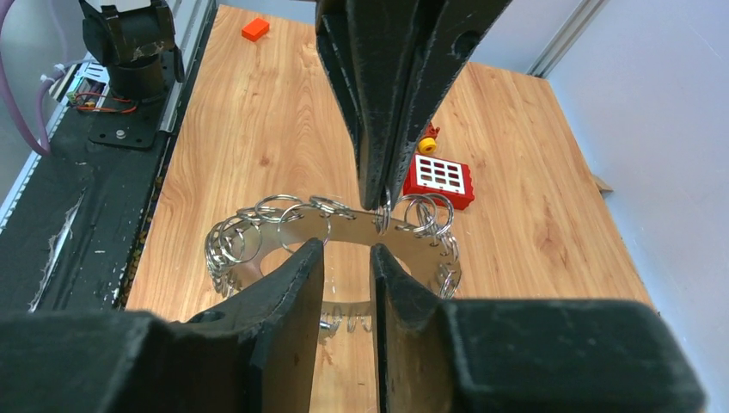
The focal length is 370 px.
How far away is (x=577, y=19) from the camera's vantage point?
76.4 cm

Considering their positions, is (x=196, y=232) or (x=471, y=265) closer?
(x=196, y=232)

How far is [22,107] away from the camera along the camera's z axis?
444 mm

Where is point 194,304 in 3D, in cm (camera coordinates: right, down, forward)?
(-17.3, 10.4, 38.3)

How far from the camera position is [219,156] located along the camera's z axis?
0.49 meters

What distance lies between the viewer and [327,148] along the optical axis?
547mm

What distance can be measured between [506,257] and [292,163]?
333 mm

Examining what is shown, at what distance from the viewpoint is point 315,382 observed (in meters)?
0.38

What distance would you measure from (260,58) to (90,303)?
0.44m

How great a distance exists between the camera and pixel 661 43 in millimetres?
611

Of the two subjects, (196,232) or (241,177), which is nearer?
(196,232)

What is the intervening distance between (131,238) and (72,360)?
1.420ft

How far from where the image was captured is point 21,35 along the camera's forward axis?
1.645ft

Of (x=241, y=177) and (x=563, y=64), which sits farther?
(x=563, y=64)

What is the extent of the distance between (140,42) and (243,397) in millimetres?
462

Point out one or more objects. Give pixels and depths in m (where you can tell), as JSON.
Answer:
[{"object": "keyring", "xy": [344, 228]}, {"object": "small orange block", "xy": [255, 28], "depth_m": 0.635}]

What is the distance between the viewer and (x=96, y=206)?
0.41 meters

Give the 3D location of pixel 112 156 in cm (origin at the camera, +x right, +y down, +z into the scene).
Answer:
(-30.1, -5.8, 44.3)
